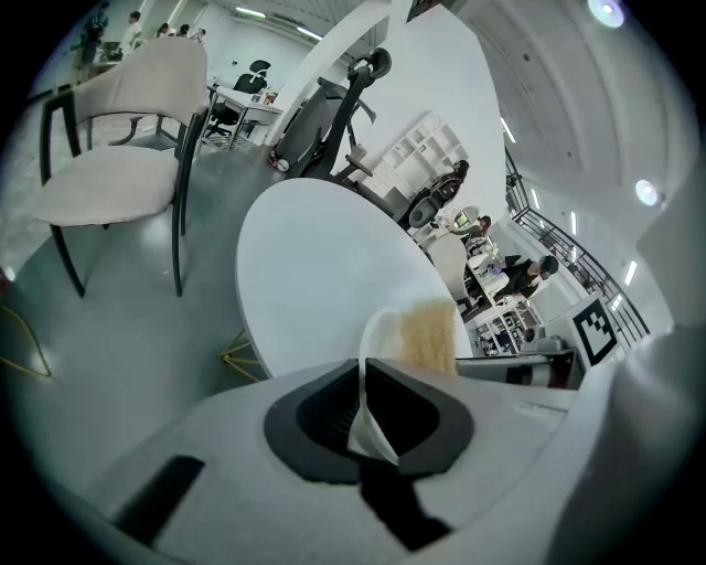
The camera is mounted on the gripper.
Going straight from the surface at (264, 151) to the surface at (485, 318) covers 5.4 meters.
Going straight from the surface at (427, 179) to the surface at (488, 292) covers 2.3 meters.
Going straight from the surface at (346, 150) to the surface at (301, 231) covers 1.9 meters.
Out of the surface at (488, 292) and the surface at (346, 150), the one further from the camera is the surface at (346, 150).
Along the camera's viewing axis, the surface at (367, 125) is 1.4 meters out.
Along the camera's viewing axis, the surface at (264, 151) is 1.5 meters out.
